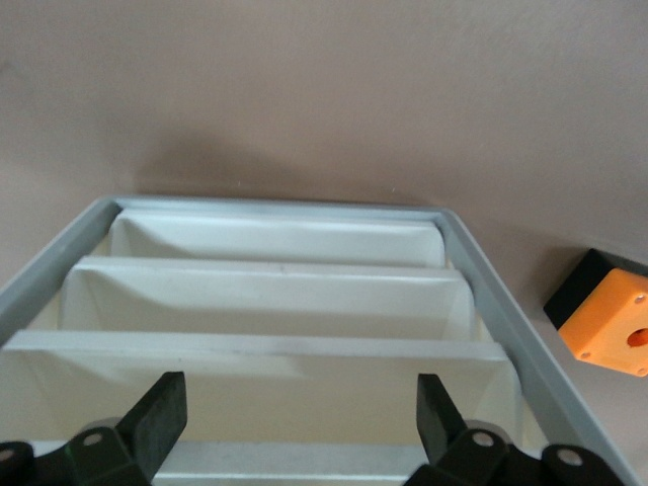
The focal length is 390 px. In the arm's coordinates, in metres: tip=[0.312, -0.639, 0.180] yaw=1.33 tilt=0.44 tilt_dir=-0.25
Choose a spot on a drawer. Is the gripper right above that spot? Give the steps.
Drawer: at (304, 463)
Spot straight below the gripper: (306, 339)
Error right in the picture ≈ 0.001 m
Error up in the picture ≈ -0.015 m
Picture right, in the arm's axes = (cos(yaw), sin(yaw)) = (cos(1.33), sin(1.33)) = (0.238, 0.971)
Picture up, in the arm's axes = (-sin(yaw), cos(yaw)) = (-0.971, 0.238)
Move = error right × picture right + error up × picture up = 0.001 × (0.238, 0.971) + (-0.015) × (-0.971, 0.238) = (0.015, -0.003) m
New position = tip + move = (0.312, -0.639) + (0.015, -0.003) = (0.327, -0.642) m
Distance to move = √(0.015² + (-0.003)²) = 0.015 m
Lined up (within 0.02 m)? 0.015 < 0.02, so yes
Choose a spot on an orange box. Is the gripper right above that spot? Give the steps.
Orange box: at (609, 319)
Spot straight below the gripper: (306, 339)
Error right in the picture ≈ 0.232 m
Error up in the picture ≈ -0.071 m, after correcting for the viewing angle (in raw pixels, the point is above the landing spot)
Picture right, in the arm's axes = (cos(yaw), sin(yaw)) = (cos(1.33), sin(1.33)) = (0.238, 0.971)
Picture up, in the arm's axes = (-sin(yaw), cos(yaw)) = (-0.971, 0.238)
Move = error right × picture right + error up × picture up = 0.232 × (0.238, 0.971) + (-0.071) × (-0.971, 0.238) = (0.124, 0.208) m
New position = tip + move = (0.312, -0.639) + (0.124, 0.208) = (0.436, -0.431) m
Distance to move = √(0.124² + 0.208²) = 0.242 m
Lined up (within 0.02 m)? 0.242 ≥ 0.02, so no
